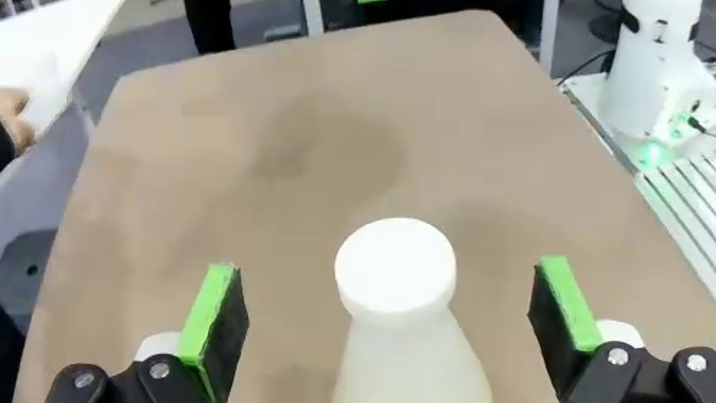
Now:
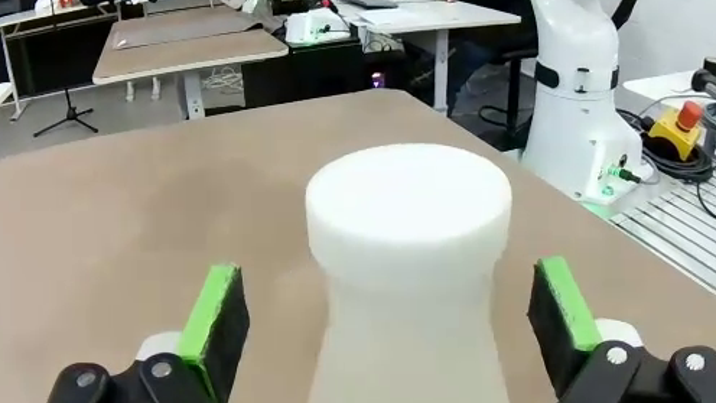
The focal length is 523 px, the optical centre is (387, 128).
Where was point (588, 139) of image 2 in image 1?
[661, 85]
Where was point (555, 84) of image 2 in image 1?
[635, 29]
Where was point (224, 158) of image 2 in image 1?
[324, 85]
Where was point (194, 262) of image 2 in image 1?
[290, 195]
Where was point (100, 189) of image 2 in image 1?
[215, 115]
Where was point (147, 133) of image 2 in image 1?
[257, 52]
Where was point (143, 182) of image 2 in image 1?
[252, 109]
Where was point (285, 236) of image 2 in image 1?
[366, 174]
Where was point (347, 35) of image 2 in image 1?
out of view
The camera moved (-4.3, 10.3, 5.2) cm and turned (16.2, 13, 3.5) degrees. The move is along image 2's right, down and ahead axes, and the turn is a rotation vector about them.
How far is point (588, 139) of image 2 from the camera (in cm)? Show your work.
Match in image 1: (661, 85)
Lens distortion: too large to triangulate
Depth ≈ 66.4 cm
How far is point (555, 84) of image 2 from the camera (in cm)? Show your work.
Match in image 1: (635, 29)
Lens distortion: too large to triangulate
Depth ≈ 66.5 cm
